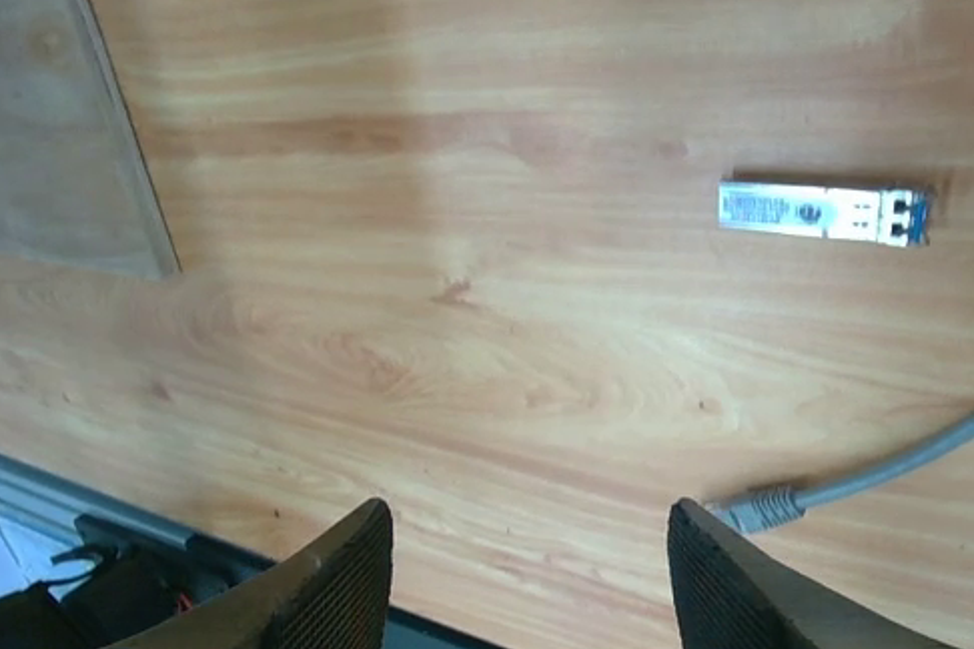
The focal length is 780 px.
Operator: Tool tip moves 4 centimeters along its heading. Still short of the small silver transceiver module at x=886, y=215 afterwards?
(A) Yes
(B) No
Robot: (A) Yes
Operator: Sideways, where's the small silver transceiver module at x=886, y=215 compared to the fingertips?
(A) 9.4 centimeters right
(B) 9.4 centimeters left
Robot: (A) 9.4 centimeters right
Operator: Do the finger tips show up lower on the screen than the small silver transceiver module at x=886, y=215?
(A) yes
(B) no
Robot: (A) yes
